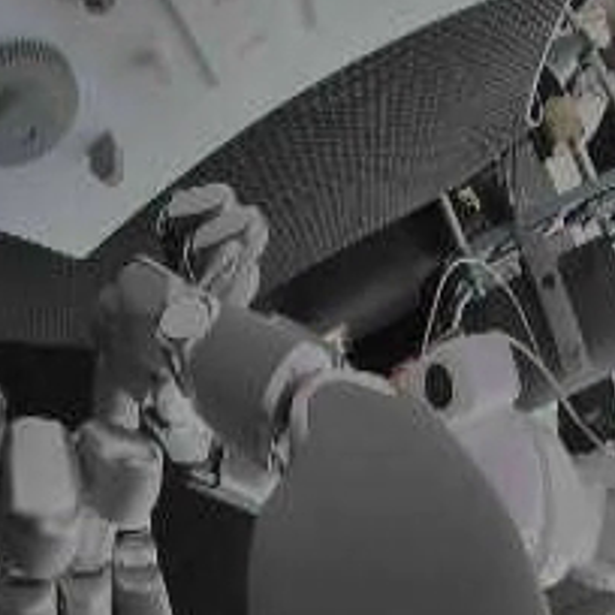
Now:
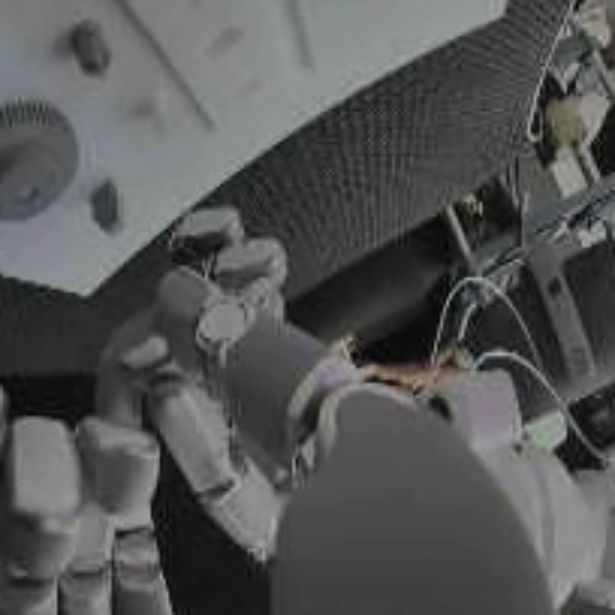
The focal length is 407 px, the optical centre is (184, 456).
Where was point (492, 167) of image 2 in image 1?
[490, 154]
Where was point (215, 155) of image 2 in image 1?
[216, 114]
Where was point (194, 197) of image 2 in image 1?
[194, 157]
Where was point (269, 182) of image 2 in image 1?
[268, 149]
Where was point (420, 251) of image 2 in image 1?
[415, 238]
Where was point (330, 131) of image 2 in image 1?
[330, 99]
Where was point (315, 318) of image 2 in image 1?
[311, 301]
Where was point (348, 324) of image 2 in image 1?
[342, 310]
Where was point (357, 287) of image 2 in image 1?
[351, 276]
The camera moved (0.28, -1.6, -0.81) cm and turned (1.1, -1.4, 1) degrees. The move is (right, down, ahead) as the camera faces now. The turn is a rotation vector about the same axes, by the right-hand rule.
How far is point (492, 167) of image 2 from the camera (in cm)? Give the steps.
Same point in image 1: (490, 154)
Lens distortion: too large to triangulate
Estimated depth ≈ 40.6 cm
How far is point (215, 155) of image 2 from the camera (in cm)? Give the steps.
Same point in image 1: (216, 114)
Lens distortion: too large to triangulate
Estimated depth ≈ 24.6 cm
